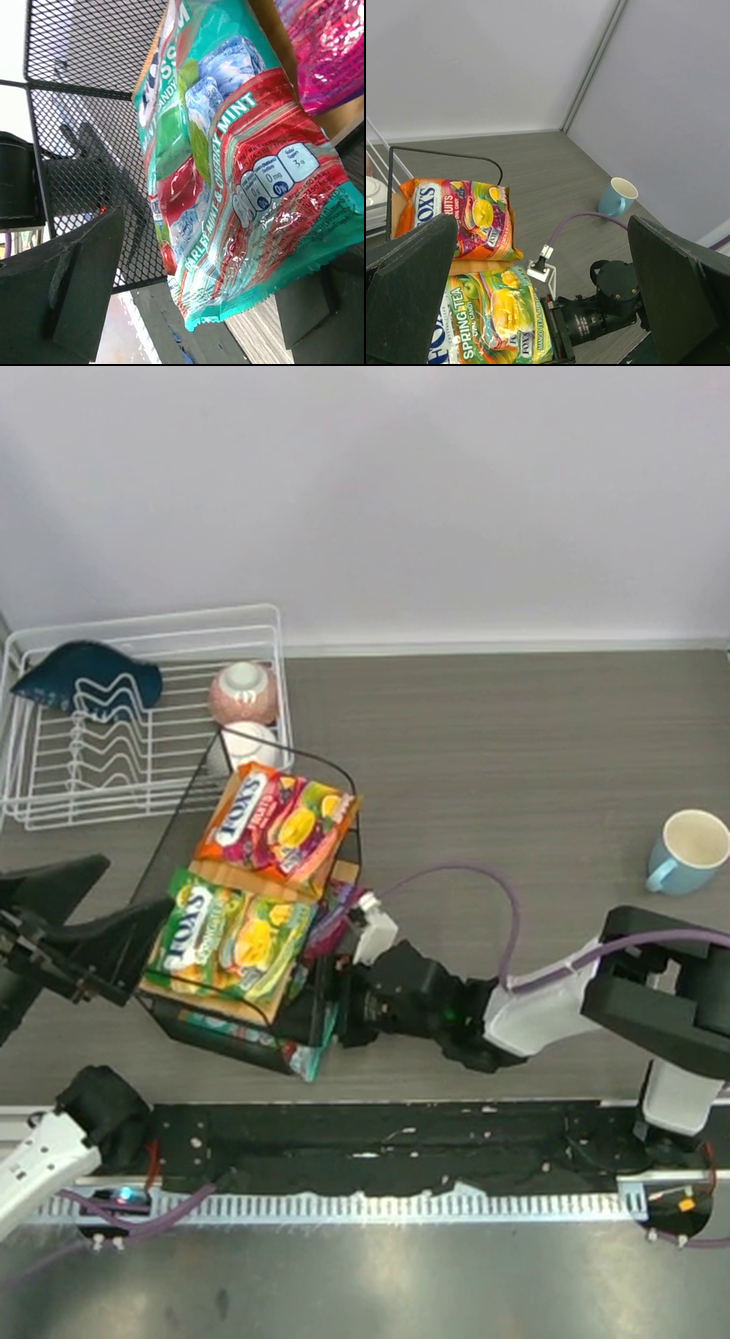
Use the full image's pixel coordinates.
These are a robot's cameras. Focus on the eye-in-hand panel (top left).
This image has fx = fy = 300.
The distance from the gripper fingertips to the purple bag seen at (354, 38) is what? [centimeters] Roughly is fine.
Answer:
10
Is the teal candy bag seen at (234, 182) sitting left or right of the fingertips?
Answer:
right
